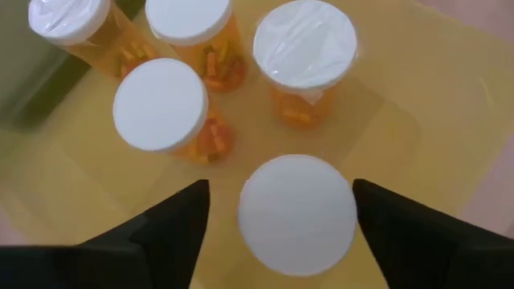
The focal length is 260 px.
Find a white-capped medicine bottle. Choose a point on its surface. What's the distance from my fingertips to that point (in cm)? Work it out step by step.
Where the fingertips would meet: pixel (283, 192), depth ≈ 11.0 cm
White-capped medicine bottle: pixel (297, 213), depth ≈ 9.4 cm
Ahead = object depth − fingertip depth = 9.4 − 11.0 = -1.6 cm
Right of the fingertips ≈ 0.4 cm
Down from the fingertips ≈ 0.5 cm
Straight-line distance = √(ahead² + right² + down²) = √((-1.6)² + 0.4² + 0.5²) = 1.7 cm
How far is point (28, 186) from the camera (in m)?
0.194
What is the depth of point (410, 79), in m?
0.172
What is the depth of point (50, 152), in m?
0.197
